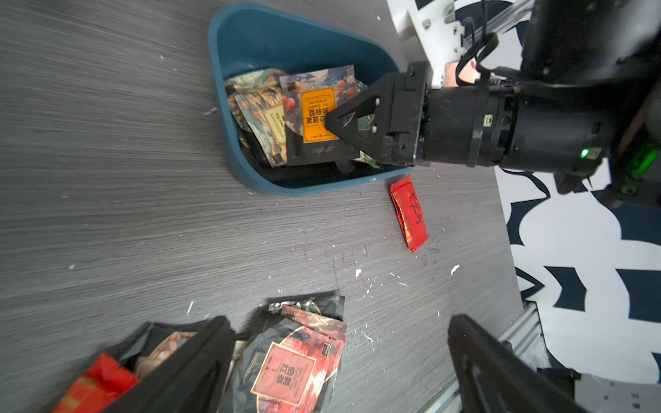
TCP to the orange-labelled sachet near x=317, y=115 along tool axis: 182 mm.
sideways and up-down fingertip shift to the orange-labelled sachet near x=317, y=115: Left by 17 mm / up by 54 mm.
